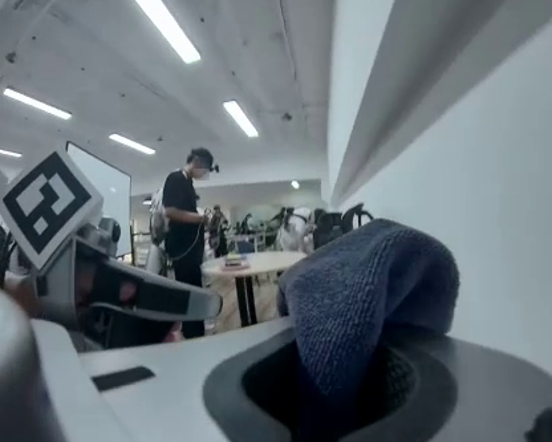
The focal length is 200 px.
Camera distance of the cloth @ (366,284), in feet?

Depth: 0.2 feet.

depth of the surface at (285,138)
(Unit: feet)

Maybe 15.8 feet.

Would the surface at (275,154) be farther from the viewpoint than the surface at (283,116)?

Yes

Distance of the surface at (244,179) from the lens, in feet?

16.1 feet from the camera.

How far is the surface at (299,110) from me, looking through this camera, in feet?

12.3 feet or so.

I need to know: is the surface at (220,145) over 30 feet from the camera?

No

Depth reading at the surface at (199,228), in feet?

Estimated at 5.4 feet.

